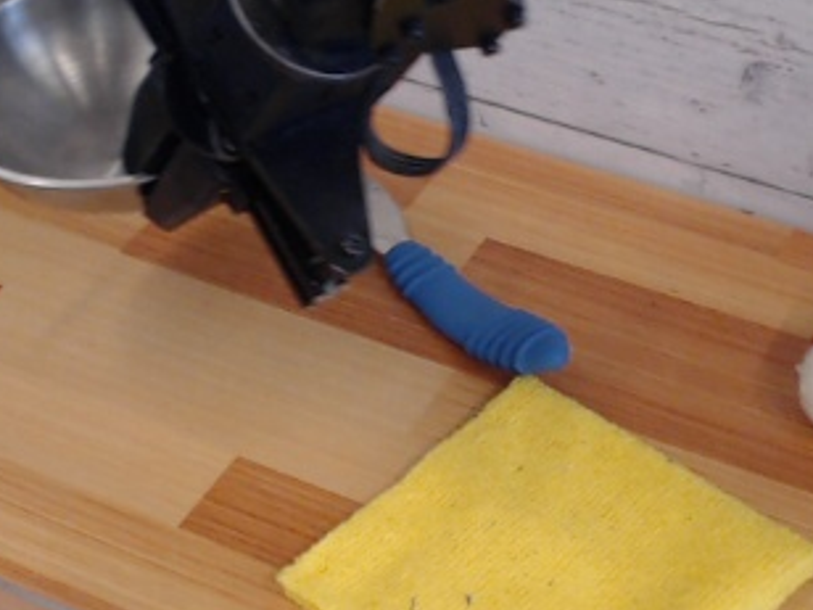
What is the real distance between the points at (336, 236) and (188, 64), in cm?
5.7
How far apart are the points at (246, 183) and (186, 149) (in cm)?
5.5
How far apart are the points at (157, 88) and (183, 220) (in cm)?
3.7
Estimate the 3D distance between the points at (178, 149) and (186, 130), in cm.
1.5
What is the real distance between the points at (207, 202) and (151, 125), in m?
0.025
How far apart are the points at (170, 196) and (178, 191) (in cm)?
0.7
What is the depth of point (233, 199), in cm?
39.6
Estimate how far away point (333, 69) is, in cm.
33.6
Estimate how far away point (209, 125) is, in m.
0.395
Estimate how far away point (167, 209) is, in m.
0.415
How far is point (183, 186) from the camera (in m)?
0.399
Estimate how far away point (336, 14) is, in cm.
31.9
